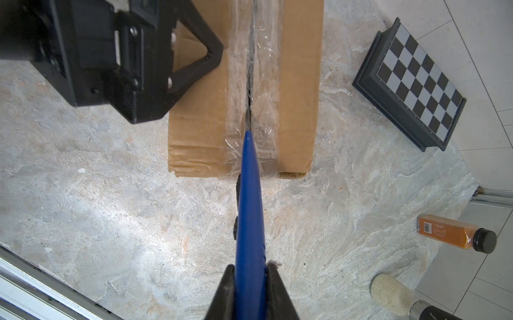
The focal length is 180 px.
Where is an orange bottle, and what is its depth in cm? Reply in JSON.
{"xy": [455, 232], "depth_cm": 36.9}
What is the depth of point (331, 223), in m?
0.371
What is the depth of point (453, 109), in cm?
39.3
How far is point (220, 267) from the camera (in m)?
0.314
